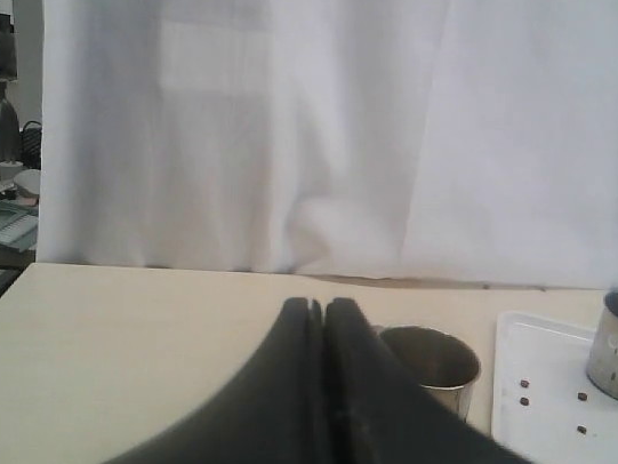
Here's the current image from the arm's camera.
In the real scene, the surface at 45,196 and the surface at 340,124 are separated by 34.6 centimetres, point to point.
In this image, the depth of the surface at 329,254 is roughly 69.4 centimetres.
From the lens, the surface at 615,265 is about 74.7 centimetres away.
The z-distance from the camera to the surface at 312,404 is 8.1 centimetres.
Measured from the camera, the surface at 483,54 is 63.4 centimetres away.
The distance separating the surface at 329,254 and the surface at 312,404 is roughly 61.4 centimetres.
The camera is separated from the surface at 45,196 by 65.4 centimetres.
